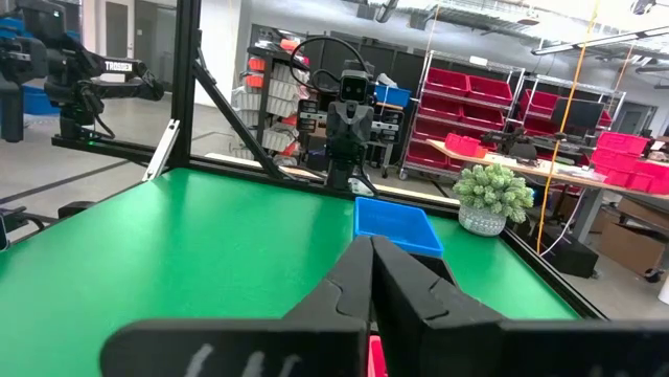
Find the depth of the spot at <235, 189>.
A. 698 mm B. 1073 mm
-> A
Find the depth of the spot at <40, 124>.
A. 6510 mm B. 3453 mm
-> B
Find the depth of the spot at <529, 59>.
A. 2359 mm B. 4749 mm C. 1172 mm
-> B
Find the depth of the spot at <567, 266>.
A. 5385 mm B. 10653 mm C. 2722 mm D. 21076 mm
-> C
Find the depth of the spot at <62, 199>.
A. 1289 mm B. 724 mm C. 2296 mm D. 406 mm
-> C
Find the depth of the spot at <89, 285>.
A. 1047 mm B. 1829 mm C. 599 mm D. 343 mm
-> D
